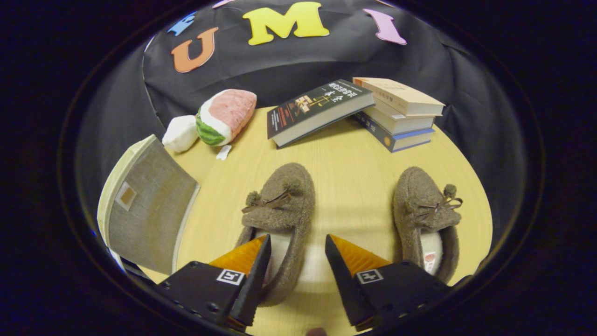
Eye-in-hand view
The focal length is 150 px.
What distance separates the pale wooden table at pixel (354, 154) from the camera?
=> It's 11.8 inches away.
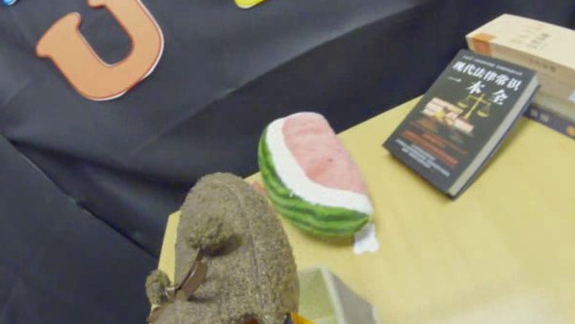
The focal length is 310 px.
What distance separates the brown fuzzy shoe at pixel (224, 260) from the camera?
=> It's 5.8 inches away.
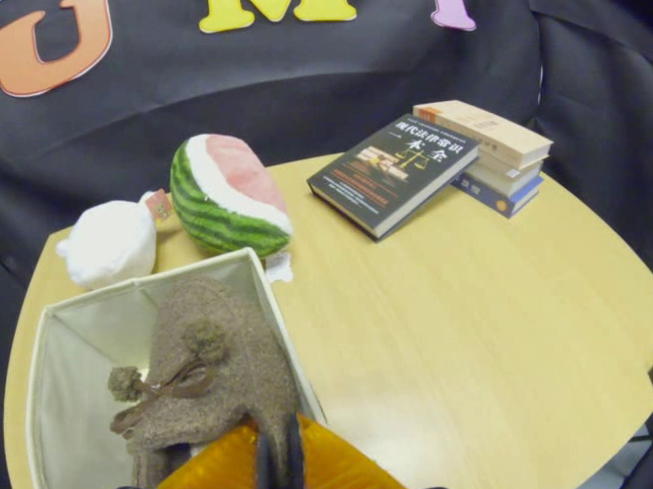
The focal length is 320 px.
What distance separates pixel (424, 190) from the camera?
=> It's 18.3 inches away.
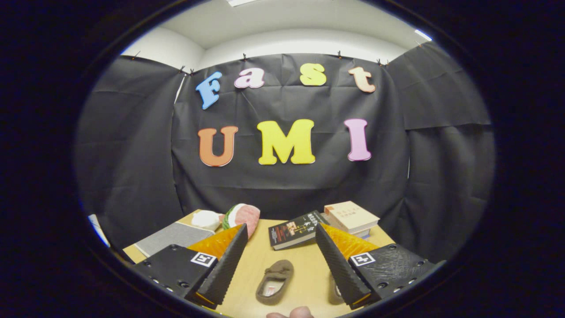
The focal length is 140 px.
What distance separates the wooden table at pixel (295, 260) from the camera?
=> It's 15.8 inches away.
